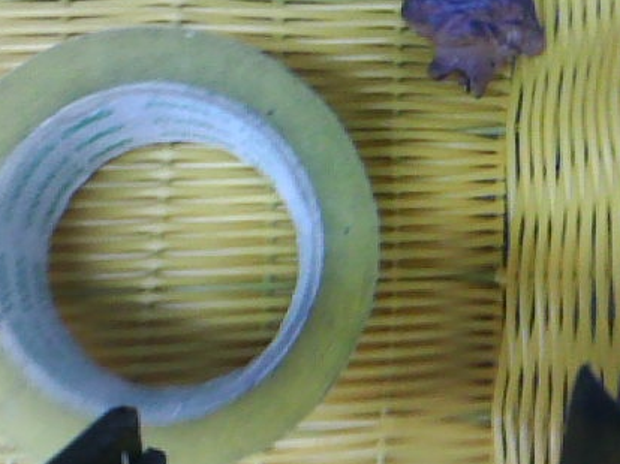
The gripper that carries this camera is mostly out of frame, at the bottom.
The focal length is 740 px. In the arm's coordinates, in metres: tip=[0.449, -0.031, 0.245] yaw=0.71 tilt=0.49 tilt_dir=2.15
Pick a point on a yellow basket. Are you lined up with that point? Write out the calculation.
Yellow basket: pixel (560, 211)
Where the gripper would land: (336, 402)
Error right in the picture ≈ 0.067 m
Error up in the picture ≈ 0.055 m
Picture right, in the arm's axes = (cos(yaw), sin(yaw)) = (cos(0.71), sin(0.71)) = (0.758, 0.652)
Picture up, in the arm's axes = (-sin(yaw), cos(yaw)) = (-0.652, 0.758)
Move = error right * picture right + error up * picture up = 0.067 * (0.758, 0.652) + 0.055 * (-0.652, 0.758) = (0.015, 0.085) m
Goal = tip + move = (0.449, -0.031) + (0.015, 0.085) = (0.464, 0.054) m
Length of the move = sqrt(0.015^2 + 0.085^2) = 0.086 m
Lined up (within 0.02 m)? 0.086 >= 0.02, so no
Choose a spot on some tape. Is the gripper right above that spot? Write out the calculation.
Tape: pixel (104, 95)
Where the gripper would land: (336, 402)
Error right in the picture ≈ -0.057 m
Error up in the picture ≈ 0.081 m
Picture right, in the arm's axes = (cos(yaw), sin(yaw)) = (cos(0.71), sin(0.71)) = (0.758, 0.652)
Picture up, in the arm's axes = (-sin(yaw), cos(yaw)) = (-0.652, 0.758)
Move = error right * picture right + error up * picture up = -0.057 * (0.758, 0.652) + 0.081 * (-0.652, 0.758) = (-0.096, 0.024) m
Goal = tip + move = (0.449, -0.031) + (-0.096, 0.024) = (0.353, -0.007) m
Length of the move = sqrt((-0.096)^2 + 0.024^2) = 0.099 m
Lined up (within 0.02 m)? 0.099 >= 0.02, so no
